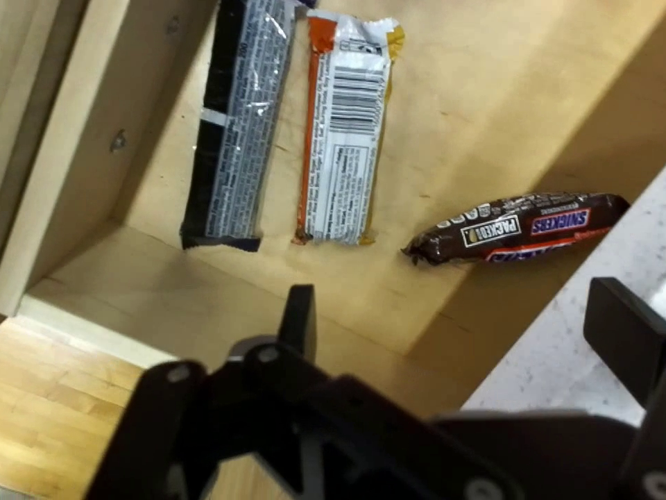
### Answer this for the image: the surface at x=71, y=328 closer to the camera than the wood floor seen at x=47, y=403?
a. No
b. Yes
b. Yes

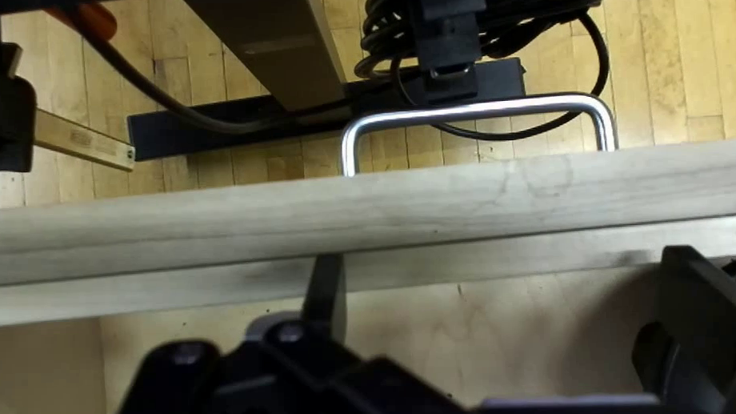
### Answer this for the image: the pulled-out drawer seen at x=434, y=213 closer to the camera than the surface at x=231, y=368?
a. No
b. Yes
a. No

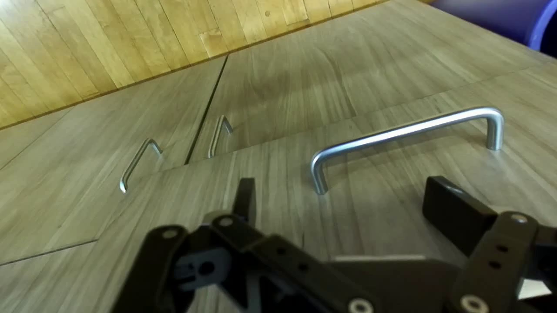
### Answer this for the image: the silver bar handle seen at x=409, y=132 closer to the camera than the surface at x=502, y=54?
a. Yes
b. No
a. Yes

